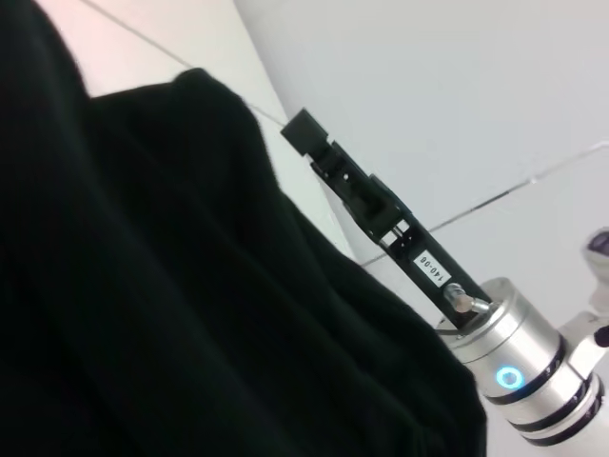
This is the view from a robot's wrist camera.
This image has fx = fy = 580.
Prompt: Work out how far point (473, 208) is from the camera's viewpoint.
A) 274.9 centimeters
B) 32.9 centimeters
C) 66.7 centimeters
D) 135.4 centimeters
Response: C

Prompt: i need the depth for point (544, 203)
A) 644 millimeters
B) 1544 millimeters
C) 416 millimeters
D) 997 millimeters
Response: A

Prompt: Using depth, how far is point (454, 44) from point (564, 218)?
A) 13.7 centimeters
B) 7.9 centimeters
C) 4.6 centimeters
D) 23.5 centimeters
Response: D

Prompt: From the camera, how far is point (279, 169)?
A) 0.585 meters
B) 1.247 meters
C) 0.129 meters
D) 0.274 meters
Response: A

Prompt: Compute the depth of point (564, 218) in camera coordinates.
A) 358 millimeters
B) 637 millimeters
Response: B

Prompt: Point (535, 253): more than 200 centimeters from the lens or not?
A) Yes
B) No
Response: B

